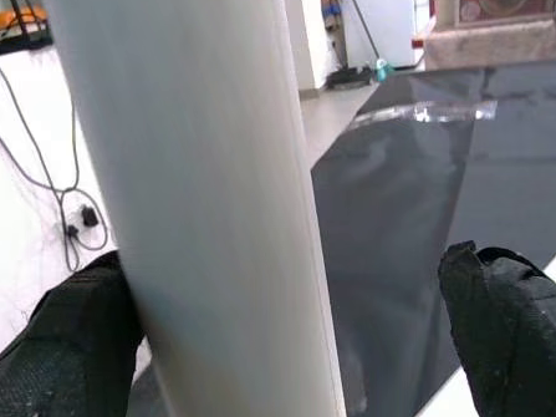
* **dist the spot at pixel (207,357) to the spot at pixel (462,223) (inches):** 13
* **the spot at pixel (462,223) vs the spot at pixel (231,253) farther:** spot at pixel (462,223)
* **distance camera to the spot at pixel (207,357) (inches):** 3
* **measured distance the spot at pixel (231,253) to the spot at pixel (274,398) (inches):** 1
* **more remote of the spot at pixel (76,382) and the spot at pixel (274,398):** spot at pixel (274,398)
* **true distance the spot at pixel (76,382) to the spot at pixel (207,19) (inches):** 2
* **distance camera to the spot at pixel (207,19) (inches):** 3
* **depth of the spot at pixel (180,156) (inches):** 3
